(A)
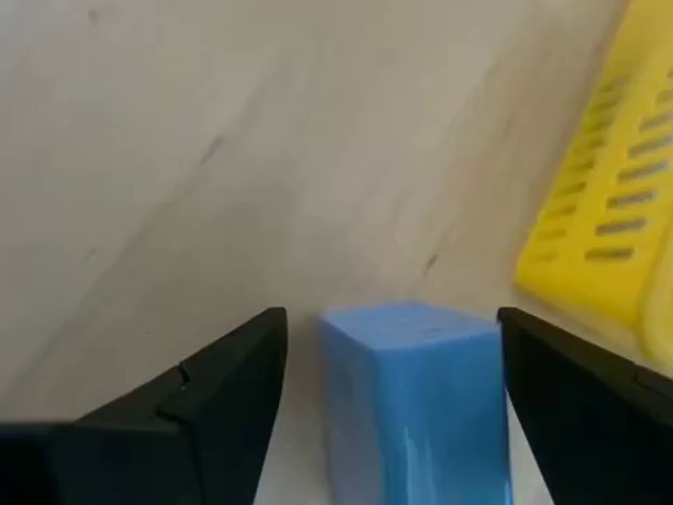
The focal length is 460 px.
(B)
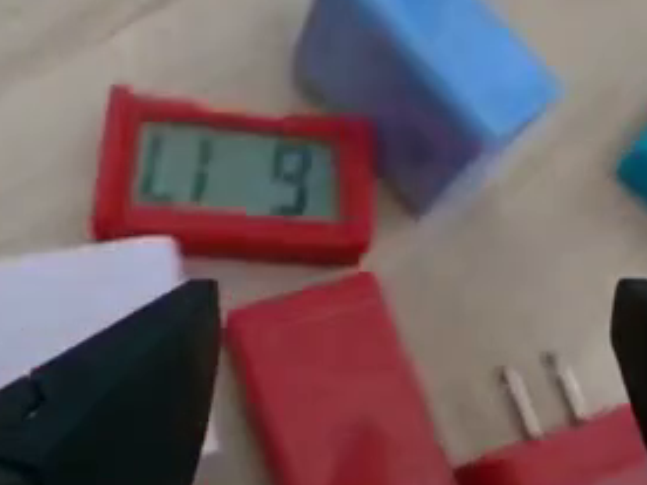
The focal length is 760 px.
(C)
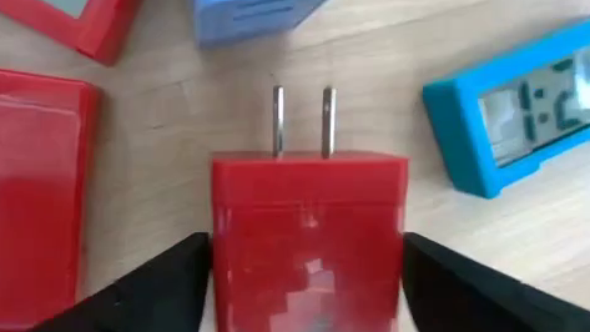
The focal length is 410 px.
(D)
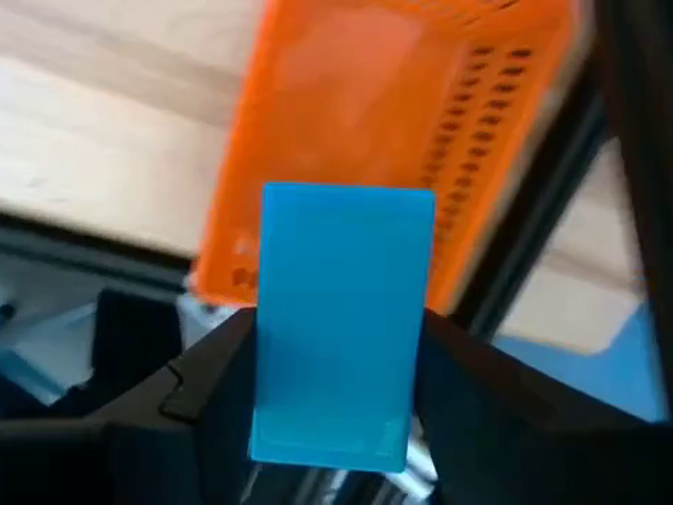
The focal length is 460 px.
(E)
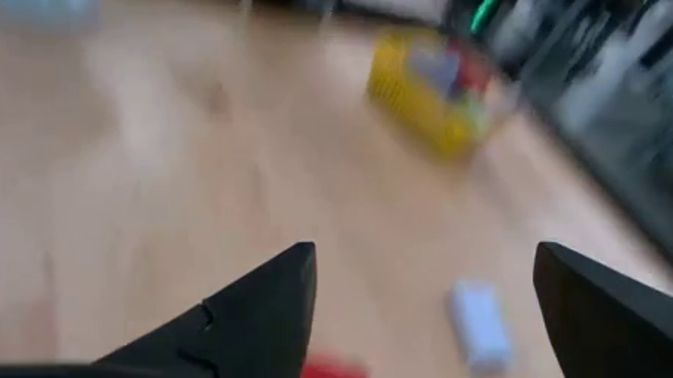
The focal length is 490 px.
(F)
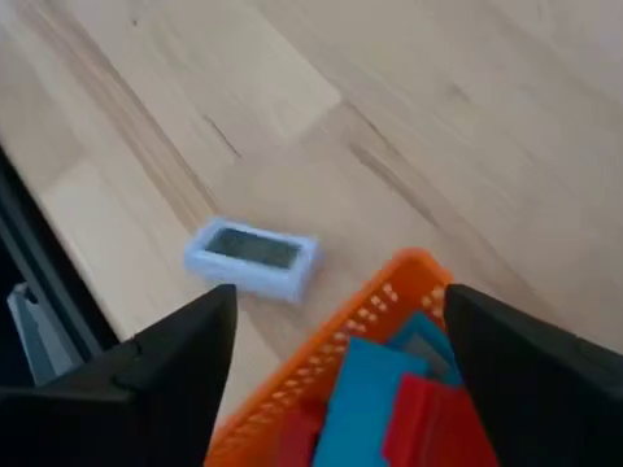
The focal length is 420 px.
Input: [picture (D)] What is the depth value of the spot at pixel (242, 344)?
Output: 3 inches
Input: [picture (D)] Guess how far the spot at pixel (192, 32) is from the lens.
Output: 8 inches
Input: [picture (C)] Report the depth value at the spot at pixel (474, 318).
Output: 3 inches
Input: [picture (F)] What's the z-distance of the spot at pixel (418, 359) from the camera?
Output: 7 inches
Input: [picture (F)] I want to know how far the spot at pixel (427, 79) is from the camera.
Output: 9 inches
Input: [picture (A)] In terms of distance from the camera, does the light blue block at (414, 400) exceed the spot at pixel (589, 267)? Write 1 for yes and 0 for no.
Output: 0
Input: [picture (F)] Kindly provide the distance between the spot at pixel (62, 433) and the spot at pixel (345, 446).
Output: 6 inches
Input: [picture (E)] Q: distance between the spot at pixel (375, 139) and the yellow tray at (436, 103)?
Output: 3 inches
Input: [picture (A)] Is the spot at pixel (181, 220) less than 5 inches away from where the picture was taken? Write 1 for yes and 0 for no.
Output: 1
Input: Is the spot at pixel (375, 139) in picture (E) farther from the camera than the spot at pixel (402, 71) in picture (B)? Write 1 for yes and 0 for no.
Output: 1
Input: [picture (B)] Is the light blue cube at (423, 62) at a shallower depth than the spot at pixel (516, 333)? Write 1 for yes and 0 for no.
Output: 1
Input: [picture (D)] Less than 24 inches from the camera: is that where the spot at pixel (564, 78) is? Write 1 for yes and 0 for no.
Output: 1
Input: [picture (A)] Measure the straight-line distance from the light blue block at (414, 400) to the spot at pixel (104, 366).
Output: 3 inches
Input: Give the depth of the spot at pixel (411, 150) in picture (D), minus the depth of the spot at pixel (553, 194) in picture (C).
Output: 4 inches
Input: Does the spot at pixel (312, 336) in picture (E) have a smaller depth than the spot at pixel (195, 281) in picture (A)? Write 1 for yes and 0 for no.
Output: 0
